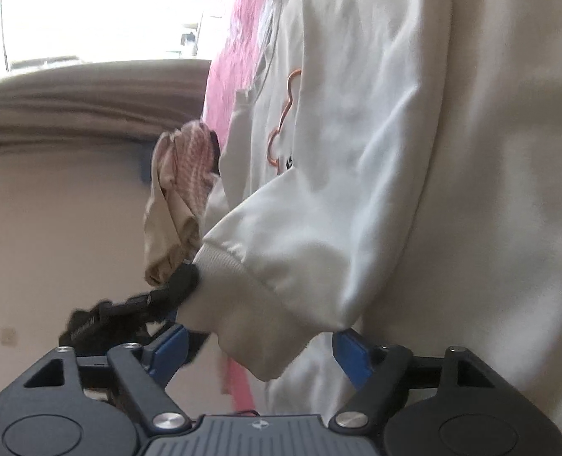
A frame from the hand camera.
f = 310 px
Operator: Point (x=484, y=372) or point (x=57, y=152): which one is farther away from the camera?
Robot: point (x=57, y=152)
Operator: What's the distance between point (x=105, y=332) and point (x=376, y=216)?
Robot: approx. 16.1 centimetres
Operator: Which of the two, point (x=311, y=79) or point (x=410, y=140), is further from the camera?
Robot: point (x=311, y=79)
